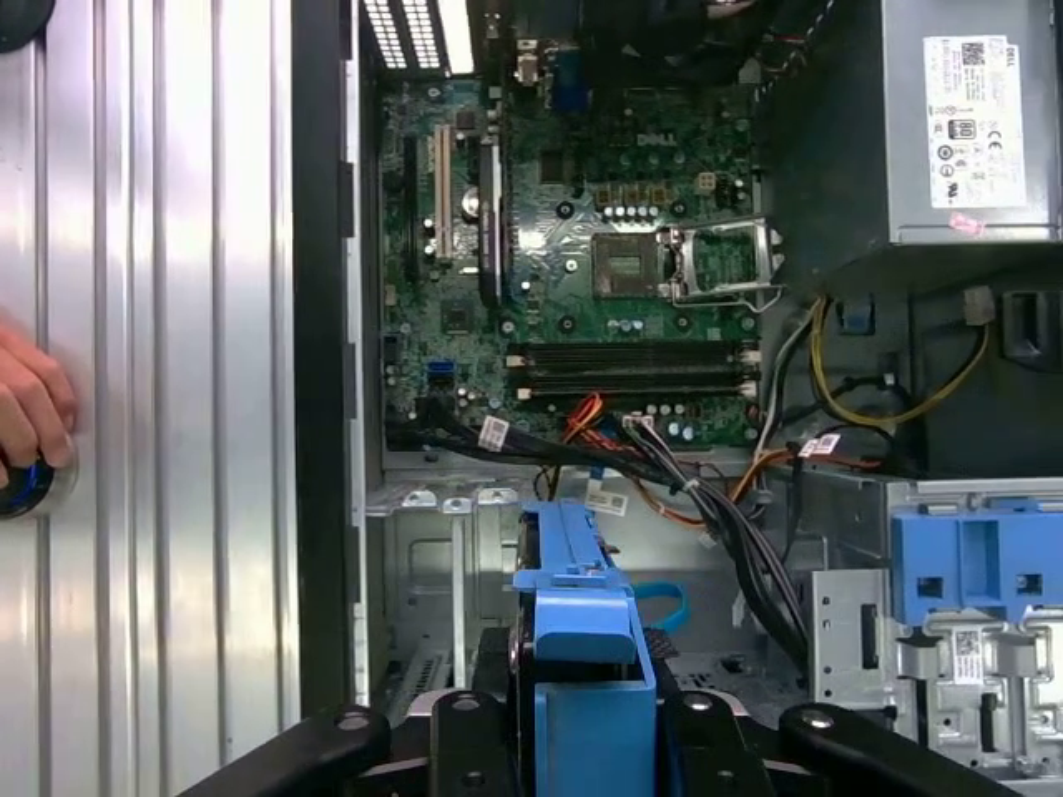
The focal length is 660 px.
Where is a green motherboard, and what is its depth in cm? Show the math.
Location: (636, 165)
Edge pixels: (565, 414), (572, 114)
Size in the image = √((572 − 565)² + (414 − 114)²) = 300 px
Real size ≈ 19.8 cm
Distance from the camera = focal length × real size / size in the image = 660 × 19.8 / 300 = 43.6 cm
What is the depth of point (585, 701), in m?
0.11
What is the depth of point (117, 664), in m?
0.44
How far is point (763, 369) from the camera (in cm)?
43.7
